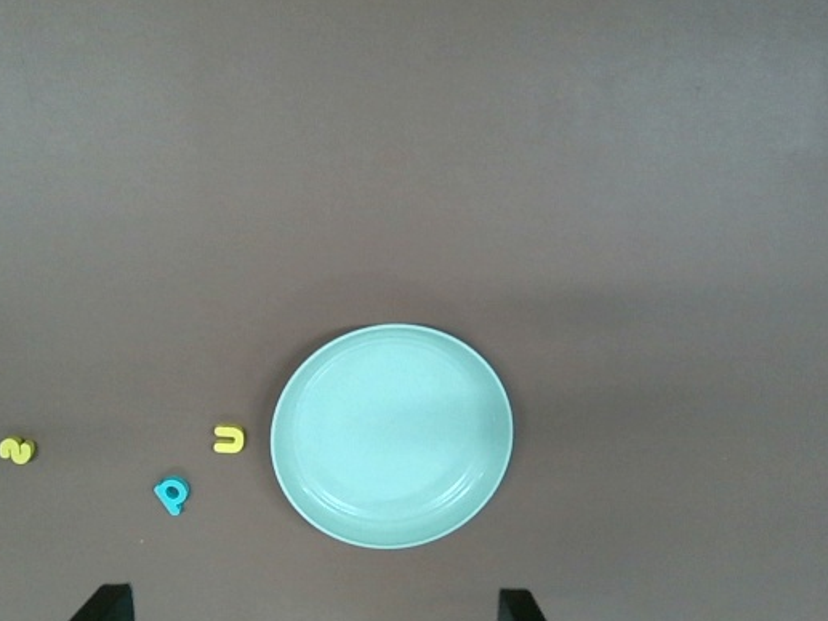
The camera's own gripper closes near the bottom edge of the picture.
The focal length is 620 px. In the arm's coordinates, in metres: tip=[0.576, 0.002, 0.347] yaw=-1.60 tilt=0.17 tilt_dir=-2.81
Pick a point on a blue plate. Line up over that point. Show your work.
Blue plate: at (393, 421)
Where the gripper would land: (318, 335)
Error right in the picture ~ 0.060 m
Error up in the picture ~ -0.075 m
Picture right, in the arm's axes = (cos(yaw), sin(yaw)) = (cos(-1.60), sin(-1.60)) = (-0.029, -1.000)
Picture up, in the arm's axes = (-sin(yaw), cos(yaw)) = (1.000, -0.029)
Move = error right * picture right + error up * picture up = 0.060 * (-0.029, -1.000) + (-0.075) * (1.000, -0.029) = (-0.077, -0.058) m
Goal = tip + move = (0.576, 0.002) + (-0.077, -0.058) = (0.499, -0.056) m
Length of the move = sqrt((-0.077)**2 + (-0.058)**2) = 0.096 m
Lined up to begin with (within 0.02 m)? 0.096 >= 0.02, so no
